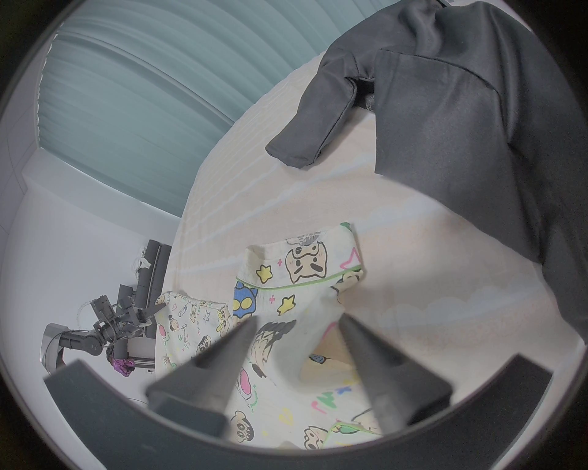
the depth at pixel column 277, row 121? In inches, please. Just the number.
14.2
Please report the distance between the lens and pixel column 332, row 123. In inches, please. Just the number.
6.4
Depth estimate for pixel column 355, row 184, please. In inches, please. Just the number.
5.8
